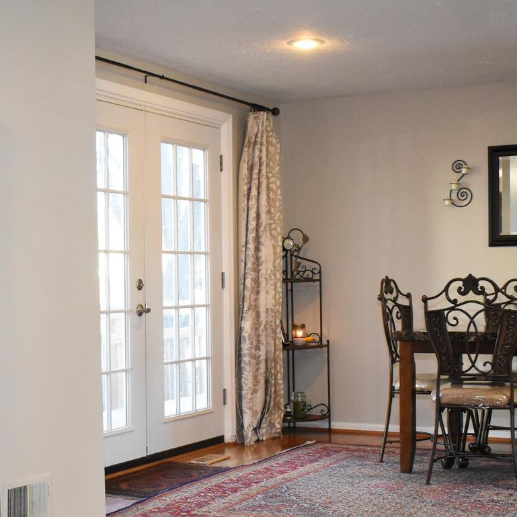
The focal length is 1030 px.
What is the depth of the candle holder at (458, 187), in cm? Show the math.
Edge pixels: (463, 159), (453, 206)
Real span ~ 31.5 cm
Apparent span = sqrt((463 - 453)**2 + (206 - 159)**2) = 48 px
Distance from the camera = focal length * real span / apparent span = 1030 * 31.5 / 48 = 675.9 cm
